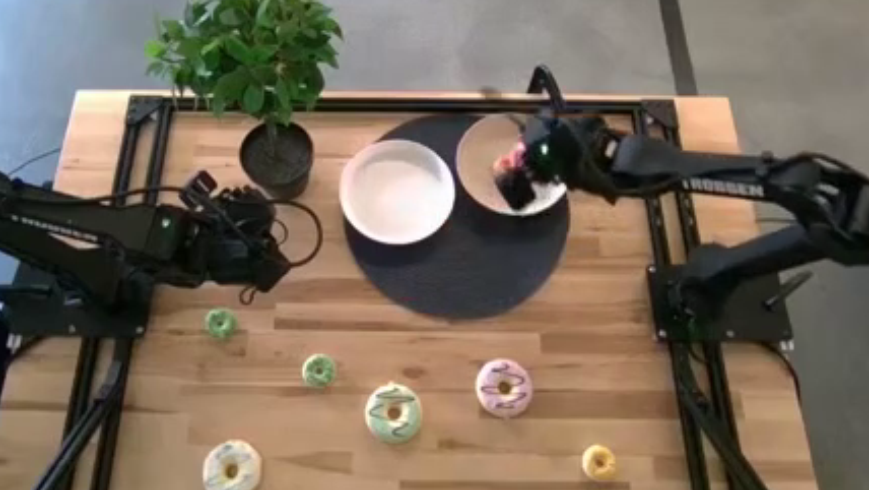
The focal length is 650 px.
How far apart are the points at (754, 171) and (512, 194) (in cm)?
32.6
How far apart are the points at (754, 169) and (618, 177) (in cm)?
14.7
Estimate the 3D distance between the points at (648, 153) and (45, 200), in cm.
69.4
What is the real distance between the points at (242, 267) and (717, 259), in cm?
64.1
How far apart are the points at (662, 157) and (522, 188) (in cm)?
22.1
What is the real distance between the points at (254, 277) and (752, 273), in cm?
63.8
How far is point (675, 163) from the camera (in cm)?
76.8
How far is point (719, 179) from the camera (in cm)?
73.1
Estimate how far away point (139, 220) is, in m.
0.720
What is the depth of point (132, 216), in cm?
72.0
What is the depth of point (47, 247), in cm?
83.6
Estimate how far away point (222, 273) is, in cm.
76.0
